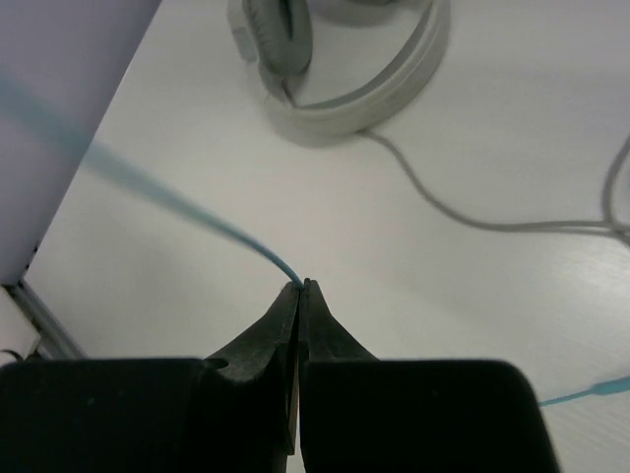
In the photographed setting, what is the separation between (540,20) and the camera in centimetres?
29.1

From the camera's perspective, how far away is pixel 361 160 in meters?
0.338

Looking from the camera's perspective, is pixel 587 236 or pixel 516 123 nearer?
pixel 587 236

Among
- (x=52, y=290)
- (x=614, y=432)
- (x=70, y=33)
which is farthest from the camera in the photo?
(x=70, y=33)

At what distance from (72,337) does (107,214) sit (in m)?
0.162

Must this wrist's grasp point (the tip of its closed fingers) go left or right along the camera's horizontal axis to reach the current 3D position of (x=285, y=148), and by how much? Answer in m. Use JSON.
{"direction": "left", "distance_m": 0.025}

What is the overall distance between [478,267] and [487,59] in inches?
6.56

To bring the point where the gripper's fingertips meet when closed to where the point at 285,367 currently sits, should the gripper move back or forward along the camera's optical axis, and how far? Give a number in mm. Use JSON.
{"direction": "back", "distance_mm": 78}

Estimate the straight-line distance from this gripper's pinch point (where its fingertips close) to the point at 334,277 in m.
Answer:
0.174

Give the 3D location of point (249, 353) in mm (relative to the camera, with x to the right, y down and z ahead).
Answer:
(-14, 24, 81)

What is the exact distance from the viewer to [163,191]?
0.464 meters

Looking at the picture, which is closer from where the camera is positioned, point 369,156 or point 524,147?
point 524,147

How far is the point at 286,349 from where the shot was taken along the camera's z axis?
0.084 meters

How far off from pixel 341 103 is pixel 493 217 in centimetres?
14.5

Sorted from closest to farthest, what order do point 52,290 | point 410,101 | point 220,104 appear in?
1. point 410,101
2. point 220,104
3. point 52,290

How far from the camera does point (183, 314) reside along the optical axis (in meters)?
0.396

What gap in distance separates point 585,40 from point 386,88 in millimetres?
141

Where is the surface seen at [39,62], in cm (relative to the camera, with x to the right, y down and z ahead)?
(-39.8, -25.4, 55.2)

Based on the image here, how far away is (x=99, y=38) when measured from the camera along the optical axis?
596mm

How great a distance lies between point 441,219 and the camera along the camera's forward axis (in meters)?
0.290

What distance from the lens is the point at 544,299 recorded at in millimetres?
244

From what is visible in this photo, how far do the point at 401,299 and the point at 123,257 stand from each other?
0.350m

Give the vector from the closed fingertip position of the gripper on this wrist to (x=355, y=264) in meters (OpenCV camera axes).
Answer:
(0.037, 0.001, 0.167)

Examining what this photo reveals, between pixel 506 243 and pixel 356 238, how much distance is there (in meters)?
0.112

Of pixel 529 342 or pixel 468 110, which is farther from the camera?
pixel 468 110

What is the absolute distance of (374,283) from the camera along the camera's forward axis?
303mm

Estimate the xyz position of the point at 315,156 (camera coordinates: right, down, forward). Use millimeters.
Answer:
(-1, -78, 364)
